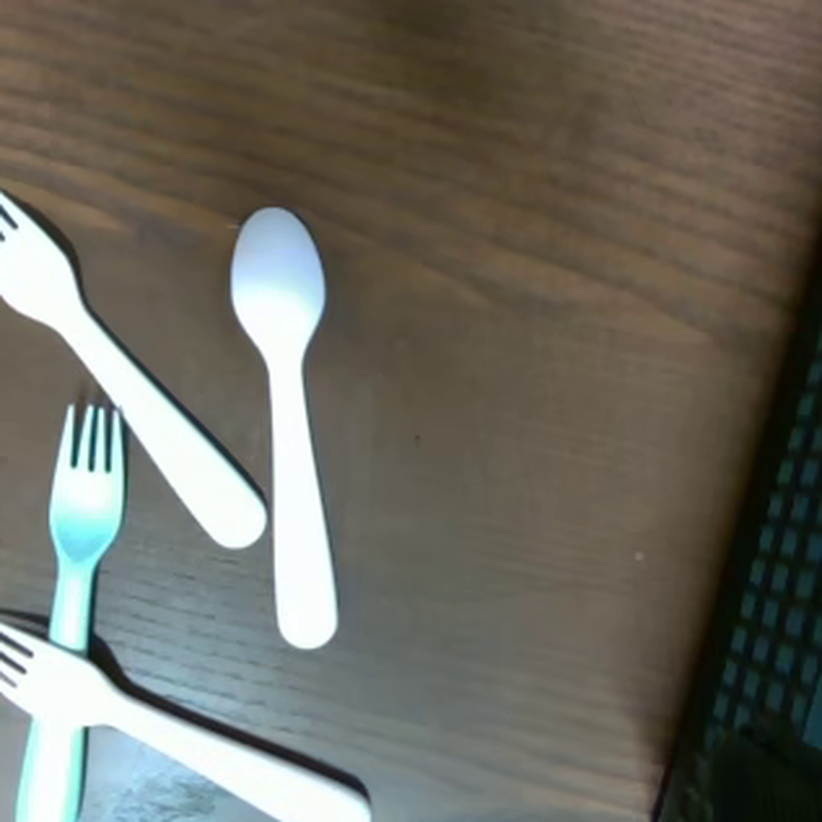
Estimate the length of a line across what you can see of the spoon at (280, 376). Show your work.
Physical size ≈ 16.0 cm
Edges: (274, 208), (292, 643)
Size in the image = √((292 − 274)² + (643 − 208)²) = 435 px
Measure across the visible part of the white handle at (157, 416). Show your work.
Physical size ≈ 10.2 cm
Edges: (83, 319), (253, 541)
Size in the image = √((253 − 83)² + (541 − 319)²) = 280 px
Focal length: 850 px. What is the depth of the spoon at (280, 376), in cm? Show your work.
Depth = focal length × physical size / size in the image = 850 × 16.0 / 435 = 31.3 cm
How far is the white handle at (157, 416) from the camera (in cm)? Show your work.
Depth = focal length × physical size / size in the image = 850 × 10.2 / 280 = 31.0 cm
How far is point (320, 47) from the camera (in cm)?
30.9
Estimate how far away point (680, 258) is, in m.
0.316
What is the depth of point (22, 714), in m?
0.310
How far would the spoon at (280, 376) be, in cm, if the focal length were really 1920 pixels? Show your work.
Depth = focal length × physical size / size in the image = 1920 × 16.0 / 435 = 70.6 cm
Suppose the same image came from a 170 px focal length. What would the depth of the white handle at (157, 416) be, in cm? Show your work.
Depth = focal length × physical size / size in the image = 170 × 10.2 / 280 = 6.2 cm
